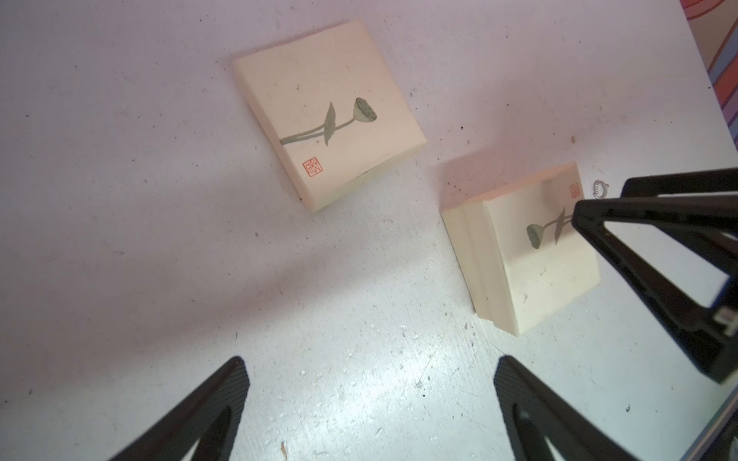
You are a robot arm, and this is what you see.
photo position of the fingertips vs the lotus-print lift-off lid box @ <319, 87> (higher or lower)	Lower
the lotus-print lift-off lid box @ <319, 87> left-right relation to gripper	Left
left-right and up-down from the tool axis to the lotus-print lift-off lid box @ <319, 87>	Left 0.03 meters and up 0.09 meters
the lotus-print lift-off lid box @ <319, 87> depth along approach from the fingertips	0.11 meters
